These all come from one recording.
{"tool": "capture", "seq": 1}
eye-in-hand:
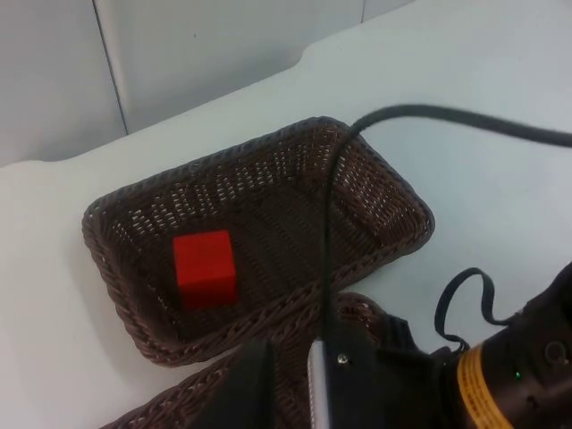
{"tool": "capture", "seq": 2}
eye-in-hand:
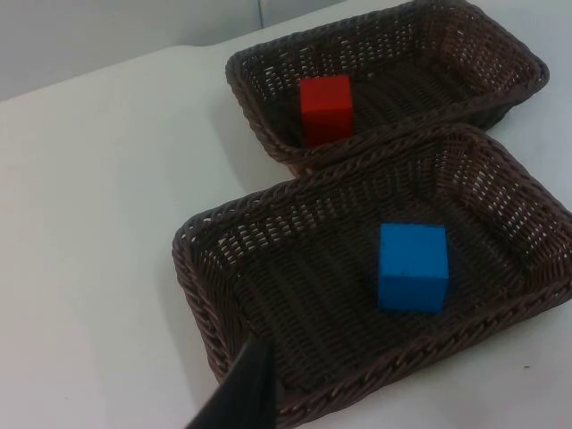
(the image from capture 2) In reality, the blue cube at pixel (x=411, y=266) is 50 mm wide.
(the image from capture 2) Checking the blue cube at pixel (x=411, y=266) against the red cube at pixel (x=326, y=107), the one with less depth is the blue cube.
